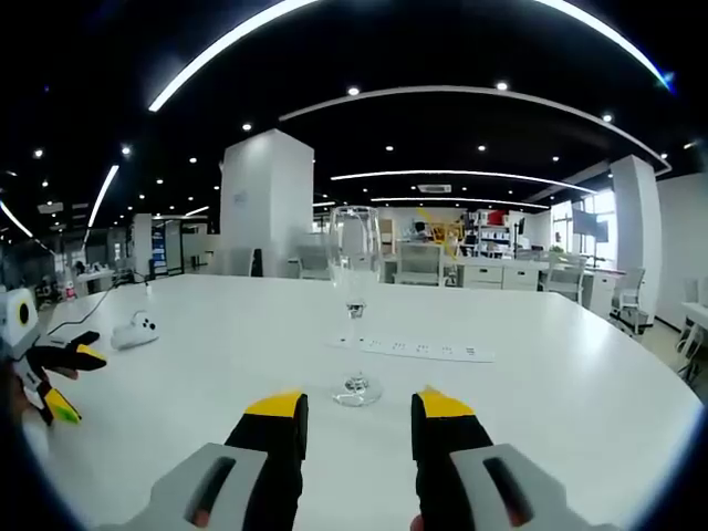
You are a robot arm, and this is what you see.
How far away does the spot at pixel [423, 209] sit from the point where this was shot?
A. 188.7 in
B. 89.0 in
A.
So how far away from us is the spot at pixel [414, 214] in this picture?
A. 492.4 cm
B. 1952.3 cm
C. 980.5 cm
A.
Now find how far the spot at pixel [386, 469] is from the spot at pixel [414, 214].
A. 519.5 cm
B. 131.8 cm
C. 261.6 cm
A.
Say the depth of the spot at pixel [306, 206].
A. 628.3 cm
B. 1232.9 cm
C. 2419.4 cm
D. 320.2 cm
D.
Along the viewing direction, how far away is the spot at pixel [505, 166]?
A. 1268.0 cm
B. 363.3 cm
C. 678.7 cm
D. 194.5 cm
B.
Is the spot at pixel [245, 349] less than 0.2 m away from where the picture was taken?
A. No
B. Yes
A.
